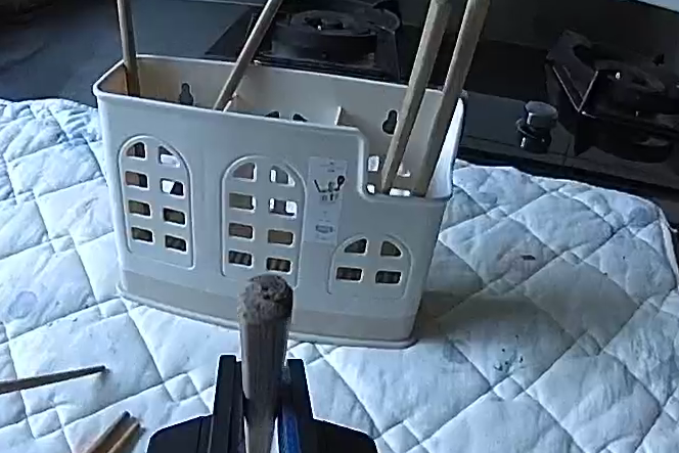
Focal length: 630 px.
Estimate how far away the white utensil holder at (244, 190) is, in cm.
34.8
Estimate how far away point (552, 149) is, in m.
0.646
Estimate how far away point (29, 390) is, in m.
0.332
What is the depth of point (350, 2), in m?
0.886
